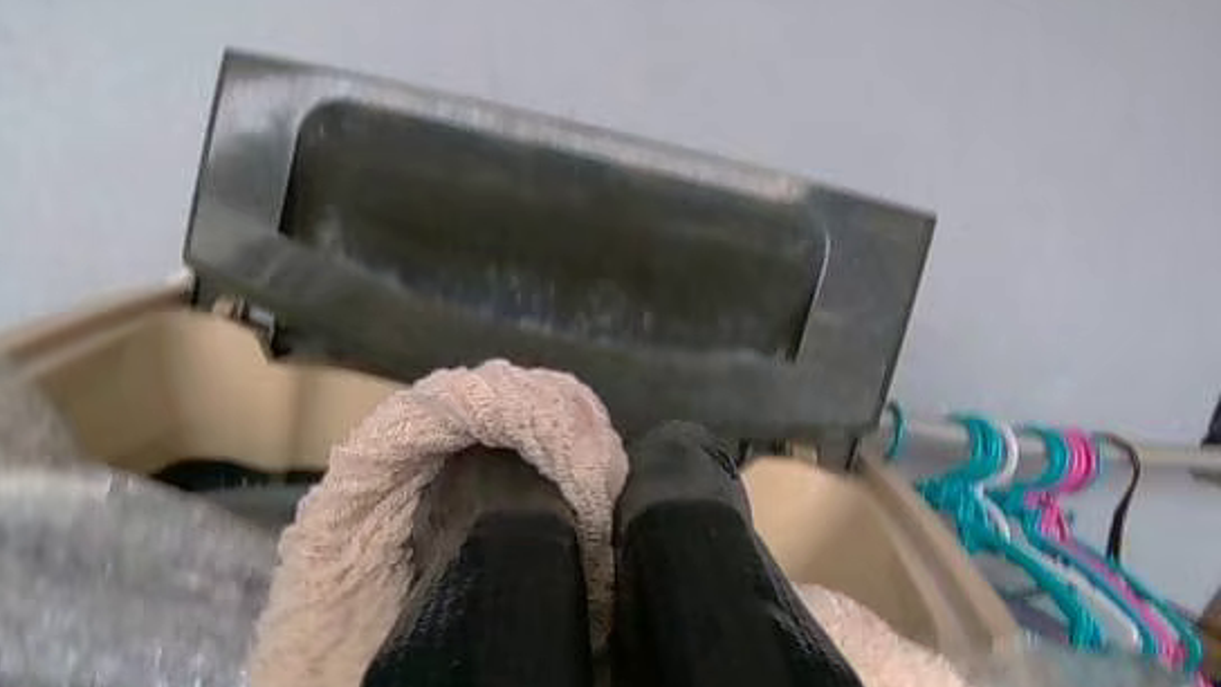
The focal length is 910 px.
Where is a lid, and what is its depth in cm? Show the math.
Location: (416, 230)
Edge pixels: (199, 184), (898, 347)
Size in the image = sqrt((898 - 199)**2 + (347 - 184)**2) = 718 px
True size ~ 37.2 cm
Depth = focal length * true size / size in the image = 910 * 37.2 / 718 = 47.1 cm
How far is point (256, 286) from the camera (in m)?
0.47
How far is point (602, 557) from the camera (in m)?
0.08
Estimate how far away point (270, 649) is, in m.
0.10
